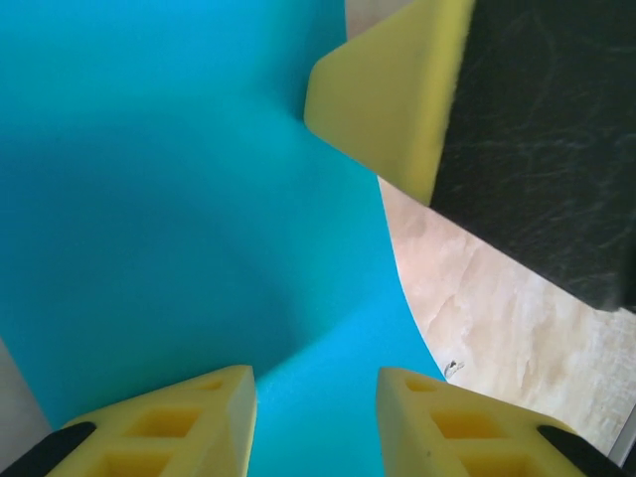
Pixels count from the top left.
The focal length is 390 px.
please estimate depth for the paper at (179, 199)
Reply in plain English.
=> Around 3.0 in.
please estimate depth for the spot at (177, 306)
Reply in plain English.
=> Around 3.1 in.
please estimate depth for the spot at (167, 246)
Reply in plain English.
=> Around 3.0 in.
please estimate depth for the spot at (493, 453)
Reply in plain English.
=> Around 2.3 in.
please estimate depth for the spot at (556, 353)
Reply in plain English.
=> Around 8.8 in.
please estimate depth for the spot at (556, 308)
Reply in plain English.
=> Around 8.4 in.
Find the real distance, not the image one, between the paper at (179, 199) and the spot at (94, 236). Reply in plain English.
=> It comes to 0.6 in.
